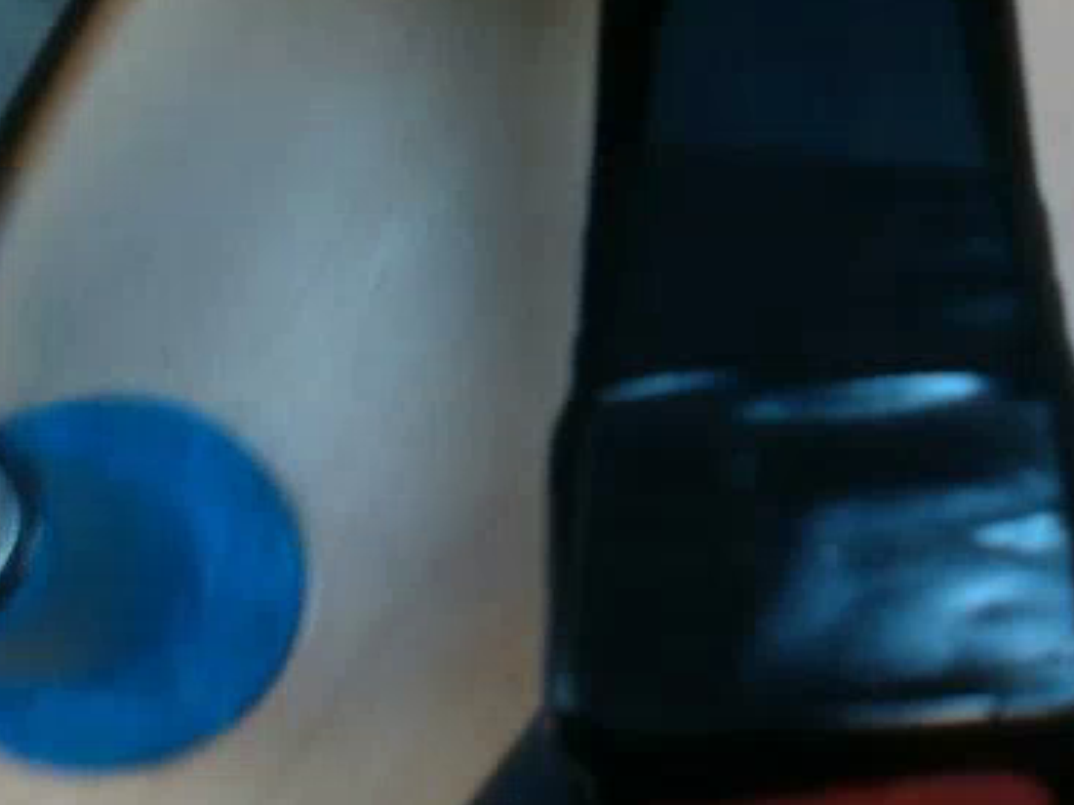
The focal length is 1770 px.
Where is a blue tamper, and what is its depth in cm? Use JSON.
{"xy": [89, 563], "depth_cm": 19.2}
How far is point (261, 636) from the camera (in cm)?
23.5
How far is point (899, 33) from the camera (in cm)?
9.2
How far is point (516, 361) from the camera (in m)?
0.26
